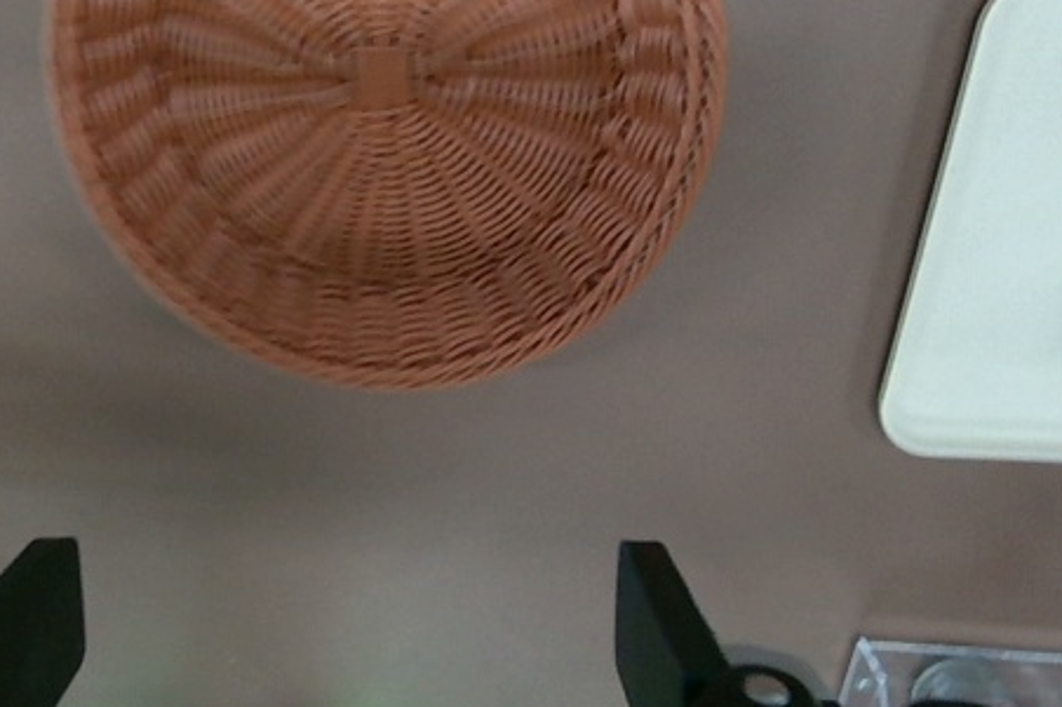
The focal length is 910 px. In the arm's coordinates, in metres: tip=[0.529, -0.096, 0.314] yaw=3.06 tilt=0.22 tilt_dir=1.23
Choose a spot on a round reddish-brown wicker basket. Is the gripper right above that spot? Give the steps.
Round reddish-brown wicker basket: pixel (388, 31)
Spot straight below the gripper: (430, 137)
Gap right in the picture ≈ -0.019 m
Gap up in the picture ≈ 0.051 m
Picture right, in the arm's axes = (cos(yaw), sin(yaw)) = (cos(3.06), sin(3.06)) = (-0.997, 0.082)
Picture up, in the arm's axes = (-sin(yaw), cos(yaw)) = (-0.082, -0.997)
Move = gap right × picture right + gap up × picture up = -0.019 × (-0.997, 0.082) + 0.051 × (-0.082, -0.997) = (0.015, -0.052) m
Goal = tip + move = (0.529, -0.096) + (0.015, -0.052) = (0.544, -0.148) m
Distance to move = √(0.015² + (-0.052)²) = 0.054 m
Lined up (within 0.02 m)? 0.054 ≥ 0.02, so no
